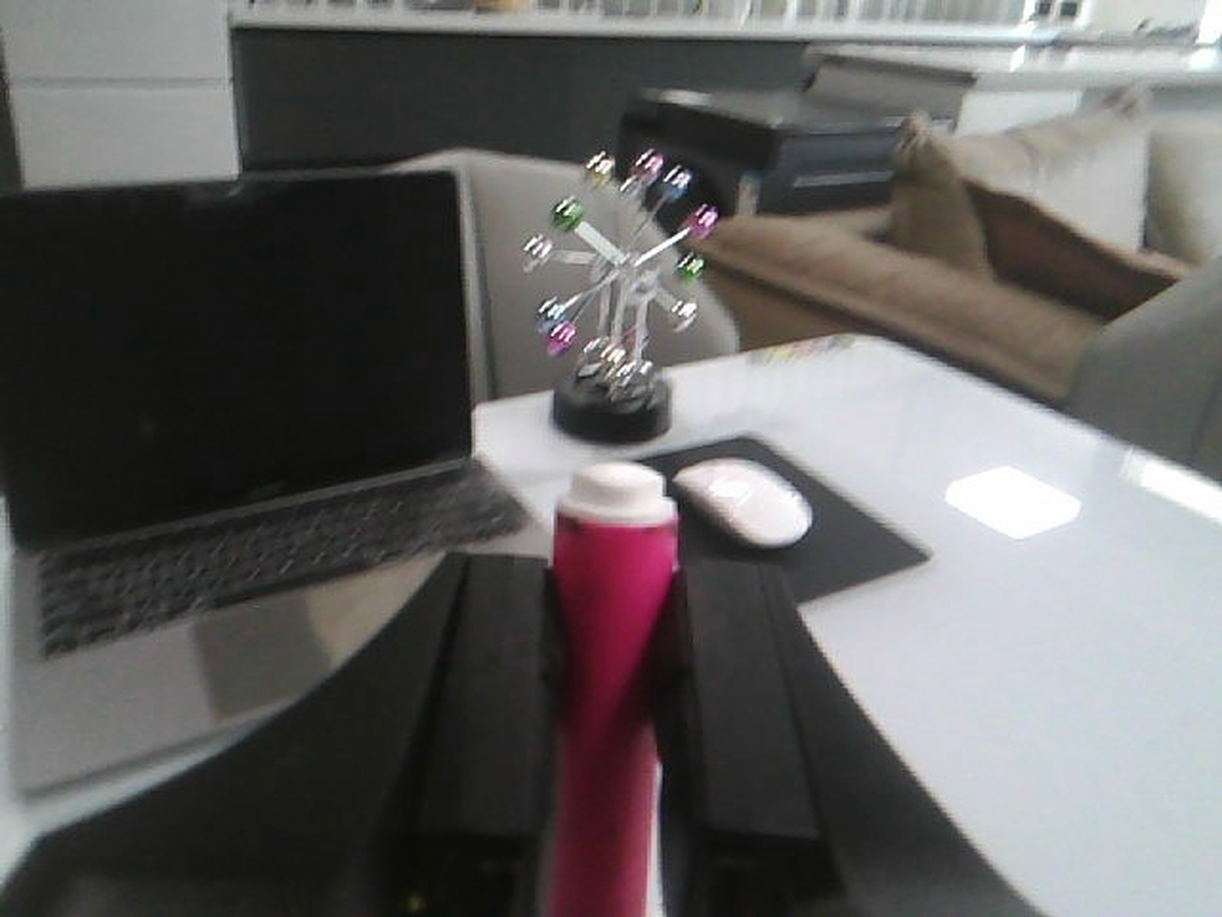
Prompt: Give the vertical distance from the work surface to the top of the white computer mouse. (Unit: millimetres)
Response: 24 millimeters.

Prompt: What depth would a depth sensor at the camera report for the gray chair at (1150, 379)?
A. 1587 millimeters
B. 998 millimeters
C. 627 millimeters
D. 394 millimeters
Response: B

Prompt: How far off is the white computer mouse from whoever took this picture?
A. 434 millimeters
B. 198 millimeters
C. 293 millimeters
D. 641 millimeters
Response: D

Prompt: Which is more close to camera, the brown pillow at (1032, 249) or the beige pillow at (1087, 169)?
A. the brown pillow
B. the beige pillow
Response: A

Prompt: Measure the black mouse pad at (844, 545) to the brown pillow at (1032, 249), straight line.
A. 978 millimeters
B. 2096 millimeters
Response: A

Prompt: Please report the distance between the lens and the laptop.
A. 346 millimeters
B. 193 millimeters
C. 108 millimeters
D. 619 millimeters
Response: D

